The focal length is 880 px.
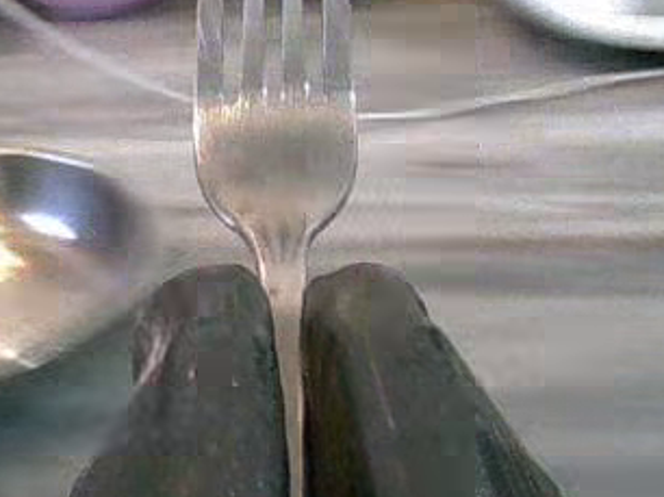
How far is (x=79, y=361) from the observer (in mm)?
239

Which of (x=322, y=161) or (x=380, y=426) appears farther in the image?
(x=322, y=161)

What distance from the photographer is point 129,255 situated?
260 millimetres

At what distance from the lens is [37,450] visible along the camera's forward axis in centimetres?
21.0

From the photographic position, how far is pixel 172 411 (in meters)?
0.068

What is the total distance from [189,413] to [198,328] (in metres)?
0.014

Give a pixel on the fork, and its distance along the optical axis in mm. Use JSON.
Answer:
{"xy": [272, 87], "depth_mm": 126}

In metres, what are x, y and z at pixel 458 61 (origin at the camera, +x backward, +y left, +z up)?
(-0.510, -0.069, 0.104)

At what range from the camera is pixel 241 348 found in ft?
0.254

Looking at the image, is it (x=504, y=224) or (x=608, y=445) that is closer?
(x=608, y=445)

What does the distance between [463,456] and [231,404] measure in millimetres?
18

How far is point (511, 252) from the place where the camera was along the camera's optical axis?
307 mm

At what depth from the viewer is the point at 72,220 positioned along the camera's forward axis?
0.919 feet

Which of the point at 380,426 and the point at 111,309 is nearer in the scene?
the point at 380,426

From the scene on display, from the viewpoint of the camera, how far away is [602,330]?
10.49 inches

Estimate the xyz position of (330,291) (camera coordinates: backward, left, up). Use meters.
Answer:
(-0.090, 0.000, -0.004)

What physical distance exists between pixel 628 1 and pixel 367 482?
46.3cm
